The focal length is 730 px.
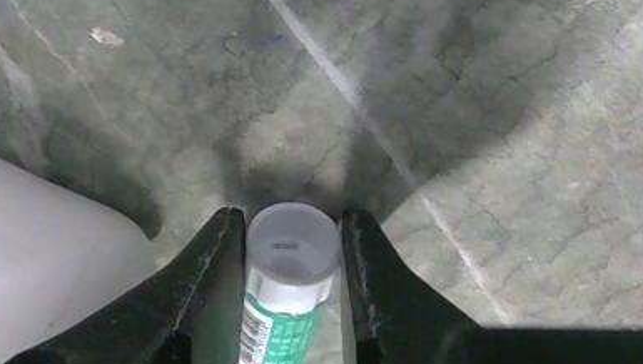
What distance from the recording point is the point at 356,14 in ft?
0.37

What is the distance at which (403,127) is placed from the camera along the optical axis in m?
0.13

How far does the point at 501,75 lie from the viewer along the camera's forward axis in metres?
0.12

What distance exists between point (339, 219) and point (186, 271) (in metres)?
0.05

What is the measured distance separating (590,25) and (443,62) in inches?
0.91

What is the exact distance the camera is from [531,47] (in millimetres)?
111

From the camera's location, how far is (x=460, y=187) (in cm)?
13.8

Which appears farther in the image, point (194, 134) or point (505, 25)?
point (194, 134)

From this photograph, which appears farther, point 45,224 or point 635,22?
point 45,224

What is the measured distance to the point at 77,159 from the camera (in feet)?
0.51

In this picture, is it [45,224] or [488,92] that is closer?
[488,92]

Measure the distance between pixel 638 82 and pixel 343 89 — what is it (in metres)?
0.05

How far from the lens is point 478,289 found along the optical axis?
6.33 inches

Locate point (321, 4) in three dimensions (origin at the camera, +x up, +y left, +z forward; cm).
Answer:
(2.8, 0.0, 11.3)

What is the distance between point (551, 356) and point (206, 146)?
11.7 centimetres

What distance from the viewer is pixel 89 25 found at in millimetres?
127

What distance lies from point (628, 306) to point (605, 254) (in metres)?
0.02

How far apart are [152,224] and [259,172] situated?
0.119 feet

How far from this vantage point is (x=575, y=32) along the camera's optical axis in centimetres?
10.7

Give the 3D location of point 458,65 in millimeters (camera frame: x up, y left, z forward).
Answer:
(19, -22, 117)

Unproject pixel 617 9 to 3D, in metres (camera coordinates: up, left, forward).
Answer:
(0.025, -0.043, 0.103)
